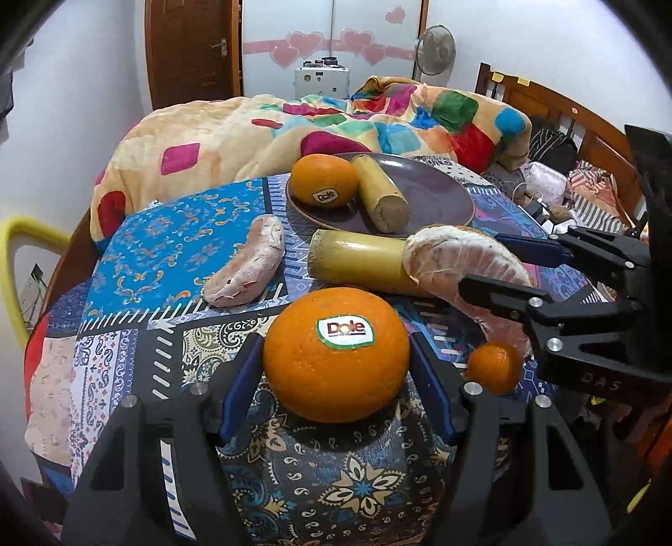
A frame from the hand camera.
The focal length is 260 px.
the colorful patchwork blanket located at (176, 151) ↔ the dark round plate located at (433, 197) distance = 52.2 centimeters
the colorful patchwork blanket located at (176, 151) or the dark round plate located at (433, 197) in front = the dark round plate
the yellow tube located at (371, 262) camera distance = 16.1 centimeters
